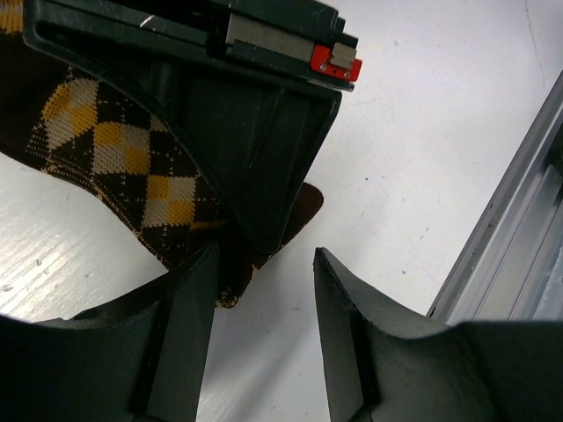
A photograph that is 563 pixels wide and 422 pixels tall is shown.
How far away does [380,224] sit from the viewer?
0.223m

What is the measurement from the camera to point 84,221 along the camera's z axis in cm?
15.7

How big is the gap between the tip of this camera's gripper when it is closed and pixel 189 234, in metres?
0.041

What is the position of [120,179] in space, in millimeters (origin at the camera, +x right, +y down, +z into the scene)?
(-74, -15, 158)

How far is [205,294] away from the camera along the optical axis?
12.1cm

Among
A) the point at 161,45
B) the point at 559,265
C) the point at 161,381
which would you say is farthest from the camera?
the point at 559,265

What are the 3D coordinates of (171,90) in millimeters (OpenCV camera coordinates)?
(-36, -41, 114)

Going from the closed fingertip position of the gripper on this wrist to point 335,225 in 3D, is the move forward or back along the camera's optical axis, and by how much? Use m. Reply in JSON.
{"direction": "forward", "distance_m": 0.060}

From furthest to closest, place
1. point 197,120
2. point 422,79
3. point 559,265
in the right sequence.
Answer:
1. point 559,265
2. point 422,79
3. point 197,120

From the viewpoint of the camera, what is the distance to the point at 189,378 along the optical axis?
103 mm

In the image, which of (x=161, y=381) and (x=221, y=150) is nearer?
(x=161, y=381)

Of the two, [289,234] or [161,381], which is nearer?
[161,381]

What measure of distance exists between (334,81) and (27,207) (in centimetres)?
14.0

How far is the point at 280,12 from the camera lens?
0.103m

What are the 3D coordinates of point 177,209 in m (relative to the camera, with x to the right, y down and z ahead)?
(-0.049, -0.002, 0.164)

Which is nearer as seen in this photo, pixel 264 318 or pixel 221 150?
pixel 221 150

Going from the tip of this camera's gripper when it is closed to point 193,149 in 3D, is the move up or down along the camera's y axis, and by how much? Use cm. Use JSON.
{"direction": "up", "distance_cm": 4.2}

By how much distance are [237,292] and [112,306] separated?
0.086 m

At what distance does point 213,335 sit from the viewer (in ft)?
0.565

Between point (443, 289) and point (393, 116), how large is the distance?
125mm

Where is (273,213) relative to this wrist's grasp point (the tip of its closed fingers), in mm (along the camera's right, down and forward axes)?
(3, -18, 8)

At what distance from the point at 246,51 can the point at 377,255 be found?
0.154 meters

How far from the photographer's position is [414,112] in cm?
25.0

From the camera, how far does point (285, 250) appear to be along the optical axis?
0.638ft

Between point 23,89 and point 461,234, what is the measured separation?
274 mm

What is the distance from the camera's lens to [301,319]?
19.2 cm

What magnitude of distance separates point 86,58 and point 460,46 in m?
0.291
